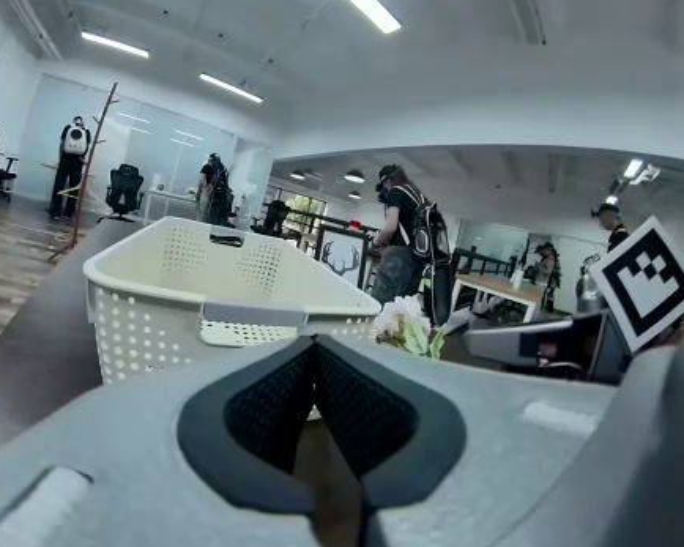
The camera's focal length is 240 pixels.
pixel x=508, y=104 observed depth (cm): 192
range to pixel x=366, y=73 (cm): 313
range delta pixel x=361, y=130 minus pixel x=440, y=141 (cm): 82
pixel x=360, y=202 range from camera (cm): 517
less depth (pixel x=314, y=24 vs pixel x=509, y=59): pixel x=509, y=59
